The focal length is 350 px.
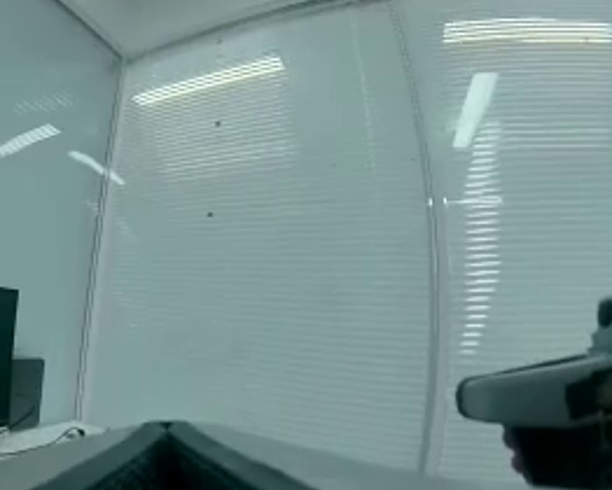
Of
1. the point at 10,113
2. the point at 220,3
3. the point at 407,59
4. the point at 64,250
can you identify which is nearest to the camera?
the point at 10,113

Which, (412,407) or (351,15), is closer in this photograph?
(412,407)

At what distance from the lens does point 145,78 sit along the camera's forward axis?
4.573ft

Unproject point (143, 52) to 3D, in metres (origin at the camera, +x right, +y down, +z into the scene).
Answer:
(-0.689, -0.931, 1.420)

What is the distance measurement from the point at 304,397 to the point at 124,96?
1.437 m

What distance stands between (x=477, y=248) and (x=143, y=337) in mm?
1096

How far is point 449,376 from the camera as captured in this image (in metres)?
0.997

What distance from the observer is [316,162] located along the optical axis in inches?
46.42

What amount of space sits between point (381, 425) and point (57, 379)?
3.580ft

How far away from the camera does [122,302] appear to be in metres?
1.170

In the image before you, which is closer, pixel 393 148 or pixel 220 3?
pixel 393 148

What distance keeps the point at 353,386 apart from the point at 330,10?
1328 mm

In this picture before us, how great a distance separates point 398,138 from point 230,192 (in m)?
0.570

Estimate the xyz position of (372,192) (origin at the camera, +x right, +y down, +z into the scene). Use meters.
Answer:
(0.204, -0.157, 1.133)

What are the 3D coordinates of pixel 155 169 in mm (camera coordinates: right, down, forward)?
(-566, -306, 1273)

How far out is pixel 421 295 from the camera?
105.2cm

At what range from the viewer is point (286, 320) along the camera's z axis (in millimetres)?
1081

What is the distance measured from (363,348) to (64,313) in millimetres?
1023

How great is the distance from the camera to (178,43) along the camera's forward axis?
1.399 m

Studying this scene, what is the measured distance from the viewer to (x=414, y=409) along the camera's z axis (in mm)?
985

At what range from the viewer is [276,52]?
1302 millimetres

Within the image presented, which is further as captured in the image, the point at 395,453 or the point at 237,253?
the point at 237,253

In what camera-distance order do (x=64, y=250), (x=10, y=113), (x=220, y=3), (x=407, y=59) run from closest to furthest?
(x=10, y=113) < (x=64, y=250) < (x=407, y=59) < (x=220, y=3)
